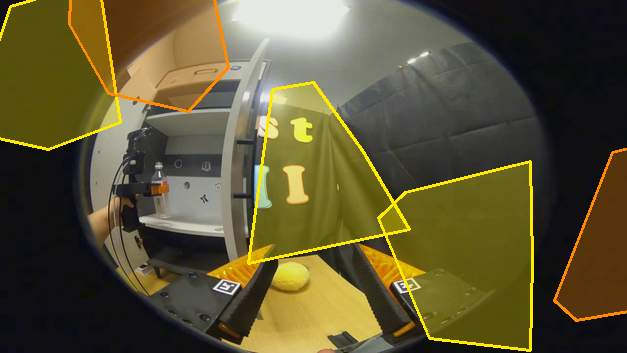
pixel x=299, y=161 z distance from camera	112.9 centimetres.
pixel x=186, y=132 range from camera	57.7 centimetres.
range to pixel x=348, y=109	111.6 centimetres.
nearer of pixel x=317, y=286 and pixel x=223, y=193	Pixel x=223, y=193.
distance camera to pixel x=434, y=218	53.3 centimetres.
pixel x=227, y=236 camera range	19.8 centimetres.
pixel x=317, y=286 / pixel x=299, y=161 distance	91.9 centimetres.
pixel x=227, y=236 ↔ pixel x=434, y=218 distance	76.3 centimetres.
